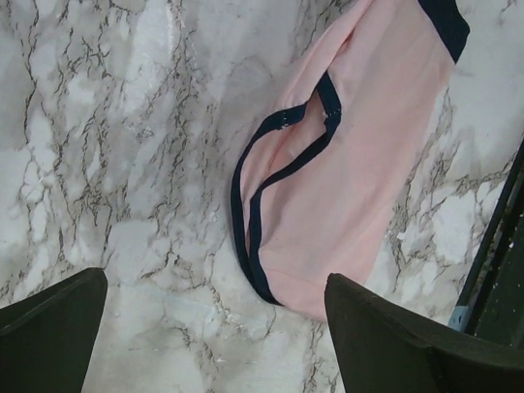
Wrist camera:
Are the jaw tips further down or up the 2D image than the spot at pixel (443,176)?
down

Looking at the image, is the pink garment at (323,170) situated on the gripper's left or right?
right

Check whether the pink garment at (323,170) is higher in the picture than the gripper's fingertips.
yes

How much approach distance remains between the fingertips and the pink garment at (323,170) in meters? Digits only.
0.127

